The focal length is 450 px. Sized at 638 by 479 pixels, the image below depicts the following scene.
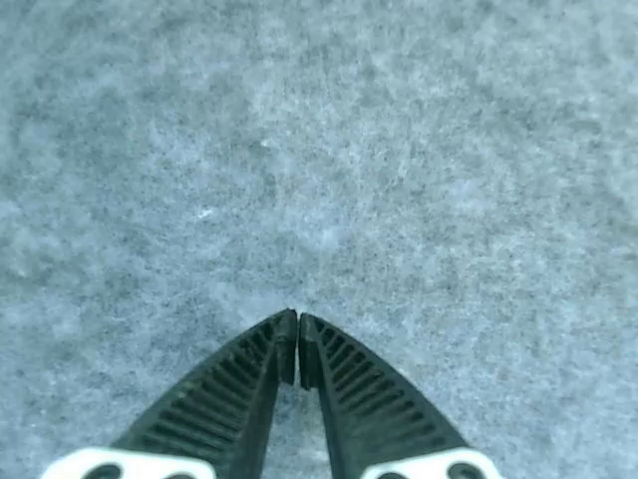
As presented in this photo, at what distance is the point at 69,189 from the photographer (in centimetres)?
14.2

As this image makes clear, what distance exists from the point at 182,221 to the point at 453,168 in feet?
0.28

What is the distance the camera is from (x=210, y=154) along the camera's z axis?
14.2 cm

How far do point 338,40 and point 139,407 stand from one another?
0.424ft

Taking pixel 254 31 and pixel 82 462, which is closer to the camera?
pixel 82 462

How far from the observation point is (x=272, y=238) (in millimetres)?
138

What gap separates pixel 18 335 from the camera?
5.34 inches

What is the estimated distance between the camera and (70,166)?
0.14 m

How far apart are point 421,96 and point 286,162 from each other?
0.156ft

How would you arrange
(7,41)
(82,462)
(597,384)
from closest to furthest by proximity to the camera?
1. (82,462)
2. (597,384)
3. (7,41)

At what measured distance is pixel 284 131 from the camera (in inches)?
5.61

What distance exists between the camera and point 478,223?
0.450ft

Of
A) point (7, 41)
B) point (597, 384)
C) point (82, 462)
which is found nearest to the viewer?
point (82, 462)

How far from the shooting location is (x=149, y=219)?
14.0cm

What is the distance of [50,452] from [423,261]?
0.12 m

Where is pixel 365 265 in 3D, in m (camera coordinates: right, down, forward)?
(0.011, 0.008, 0.136)

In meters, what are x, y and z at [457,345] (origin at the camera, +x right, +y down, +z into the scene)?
(0.037, 0.031, 0.132)

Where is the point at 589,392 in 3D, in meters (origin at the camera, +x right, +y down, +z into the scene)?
(0.074, 0.044, 0.129)

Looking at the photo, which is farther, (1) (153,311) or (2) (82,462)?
(1) (153,311)

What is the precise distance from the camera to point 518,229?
137 mm

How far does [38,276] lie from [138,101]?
0.206ft

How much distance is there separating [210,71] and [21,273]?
8.6cm

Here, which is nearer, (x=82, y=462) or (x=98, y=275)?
(x=82, y=462)
